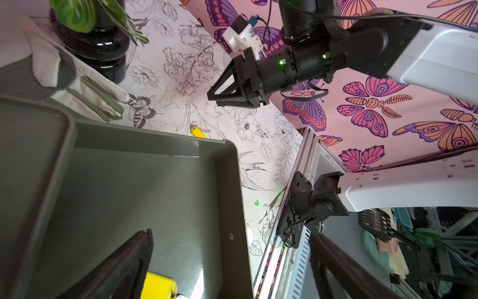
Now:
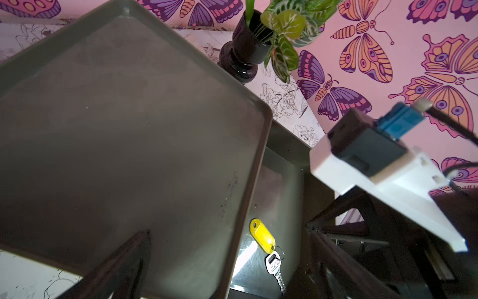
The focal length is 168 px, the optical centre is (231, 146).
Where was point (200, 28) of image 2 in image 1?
out of view
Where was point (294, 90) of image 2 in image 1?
[209, 46]
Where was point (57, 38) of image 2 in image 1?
out of view
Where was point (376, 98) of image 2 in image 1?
hidden
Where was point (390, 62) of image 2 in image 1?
out of view
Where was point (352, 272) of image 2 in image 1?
on the gripper
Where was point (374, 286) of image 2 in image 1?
on the gripper
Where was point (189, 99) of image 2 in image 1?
out of view
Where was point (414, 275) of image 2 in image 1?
moved
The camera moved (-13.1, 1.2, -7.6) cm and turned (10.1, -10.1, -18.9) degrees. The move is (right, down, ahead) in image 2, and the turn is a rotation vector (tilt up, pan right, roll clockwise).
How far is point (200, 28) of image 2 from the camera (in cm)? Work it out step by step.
In image 1: out of view, so can't triangulate
Estimated depth: about 54.1 cm
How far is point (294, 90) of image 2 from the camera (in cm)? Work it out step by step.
In image 1: (209, 46)
Lens distortion: small, but non-square pixels can throw off triangulation
Estimated depth: about 66.4 cm
